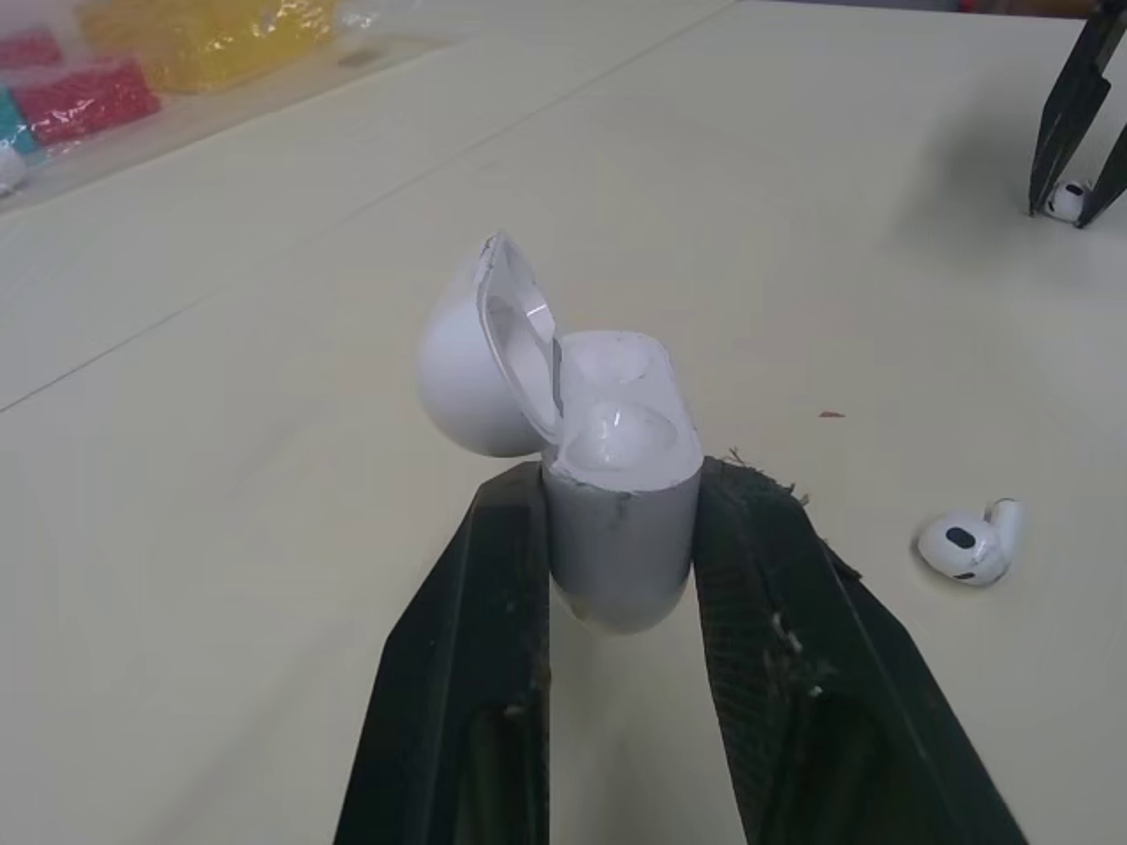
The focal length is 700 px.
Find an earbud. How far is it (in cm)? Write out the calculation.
Pixel: (969, 546)
Opposite edges: (918, 543), (1016, 543)
Span in the image = 1016 - 918 = 98 px
Physical span ≈ 2.2 cm
Depth = focal length * physical span / span in the image = 700 * 2.2 / 98 = 15.7 cm
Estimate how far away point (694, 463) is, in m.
0.083
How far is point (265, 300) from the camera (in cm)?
26.6
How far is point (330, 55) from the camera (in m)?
0.507
